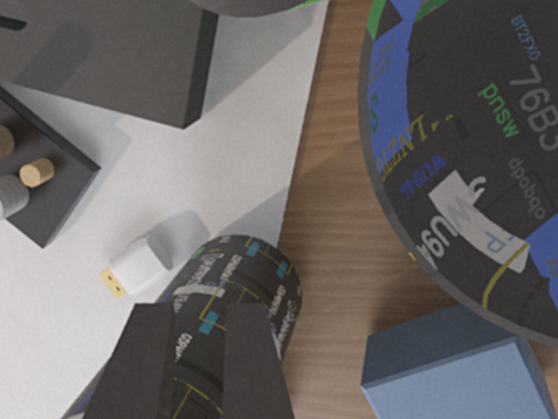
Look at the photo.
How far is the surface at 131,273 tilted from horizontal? 0 degrees
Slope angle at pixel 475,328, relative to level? 90 degrees
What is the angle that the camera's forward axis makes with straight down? 22 degrees
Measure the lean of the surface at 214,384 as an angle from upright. 0 degrees
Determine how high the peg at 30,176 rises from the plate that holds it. 12 mm
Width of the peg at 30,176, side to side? 9 mm
